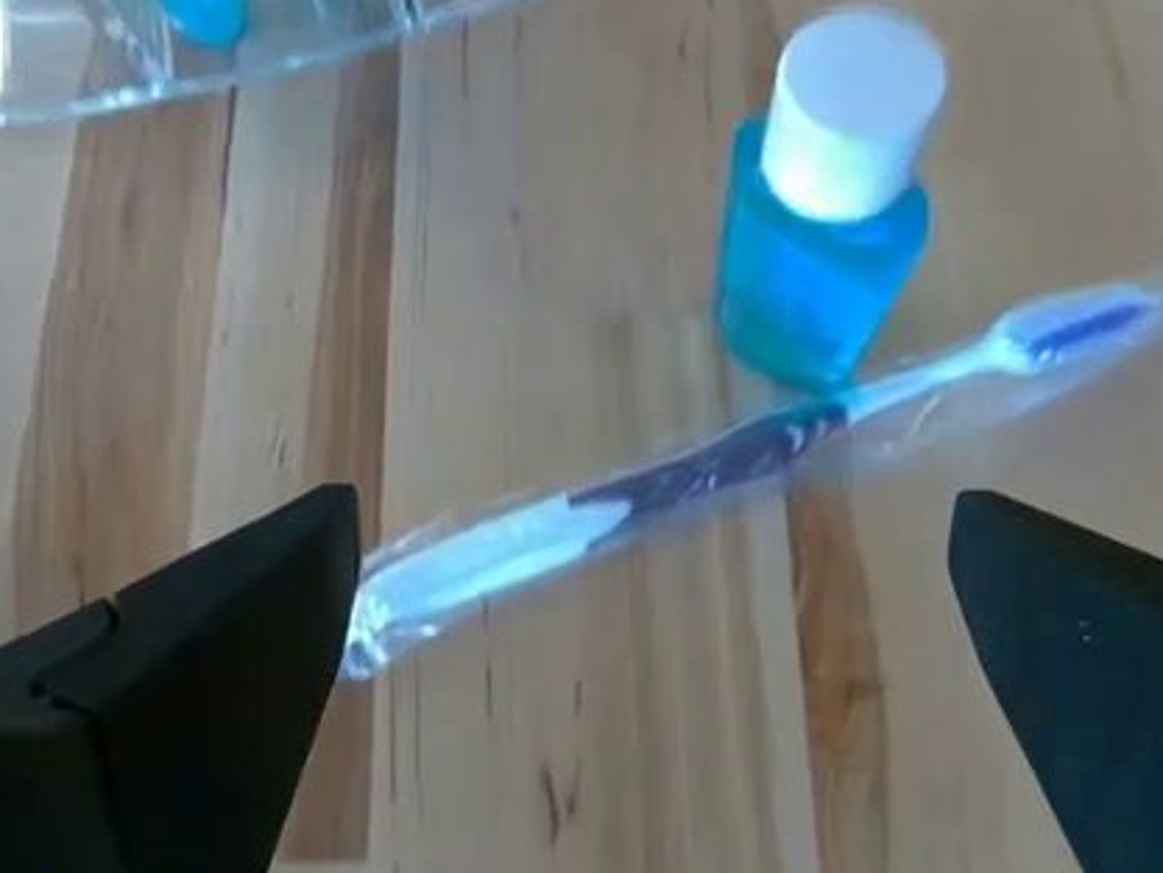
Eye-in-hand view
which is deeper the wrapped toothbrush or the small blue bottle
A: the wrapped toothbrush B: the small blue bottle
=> A
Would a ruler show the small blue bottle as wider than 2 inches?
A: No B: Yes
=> A
